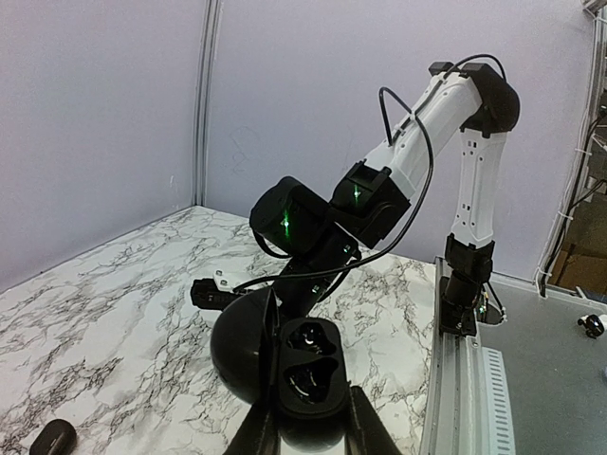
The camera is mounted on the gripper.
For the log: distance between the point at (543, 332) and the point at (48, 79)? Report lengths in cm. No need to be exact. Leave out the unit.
109
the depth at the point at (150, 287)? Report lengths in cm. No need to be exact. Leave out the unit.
51
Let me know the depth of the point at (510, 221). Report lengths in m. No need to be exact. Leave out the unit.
0.67
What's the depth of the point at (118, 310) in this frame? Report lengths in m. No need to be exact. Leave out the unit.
0.44
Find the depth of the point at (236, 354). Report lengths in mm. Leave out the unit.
78
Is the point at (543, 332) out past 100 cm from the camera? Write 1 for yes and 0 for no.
0
